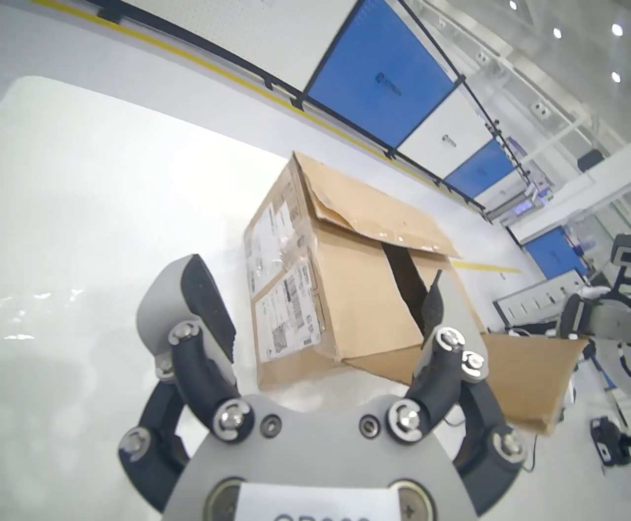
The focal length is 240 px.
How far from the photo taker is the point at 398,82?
2.260 meters

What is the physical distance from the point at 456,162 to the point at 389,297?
405.1cm

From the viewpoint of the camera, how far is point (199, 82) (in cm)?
160.1

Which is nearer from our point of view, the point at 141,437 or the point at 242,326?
the point at 141,437

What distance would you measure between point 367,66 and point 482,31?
4303 millimetres

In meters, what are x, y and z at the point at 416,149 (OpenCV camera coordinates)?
(1.273, -1.485, 3.121)

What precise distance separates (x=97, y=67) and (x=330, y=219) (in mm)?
1840

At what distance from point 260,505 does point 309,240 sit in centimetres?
19.5

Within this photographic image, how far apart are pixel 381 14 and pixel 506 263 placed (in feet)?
12.906

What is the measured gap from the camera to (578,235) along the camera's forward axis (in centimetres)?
452.9

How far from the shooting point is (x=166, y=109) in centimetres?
130.7

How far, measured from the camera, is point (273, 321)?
263mm

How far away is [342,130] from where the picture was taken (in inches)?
103.30

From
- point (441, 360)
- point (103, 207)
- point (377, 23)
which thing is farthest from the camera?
point (377, 23)

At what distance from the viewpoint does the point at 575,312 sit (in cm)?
28.2

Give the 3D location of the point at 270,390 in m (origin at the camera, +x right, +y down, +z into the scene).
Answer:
(-0.061, 0.157, 0.282)

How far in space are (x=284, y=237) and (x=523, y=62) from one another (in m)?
6.521

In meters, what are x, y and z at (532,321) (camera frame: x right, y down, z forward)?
(2.220, 0.646, 2.375)

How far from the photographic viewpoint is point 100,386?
0.199m

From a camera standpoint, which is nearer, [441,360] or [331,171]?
[441,360]

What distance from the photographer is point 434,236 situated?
392 millimetres

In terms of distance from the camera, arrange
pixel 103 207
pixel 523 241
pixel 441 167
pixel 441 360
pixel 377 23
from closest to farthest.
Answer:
pixel 441 360
pixel 103 207
pixel 377 23
pixel 441 167
pixel 523 241
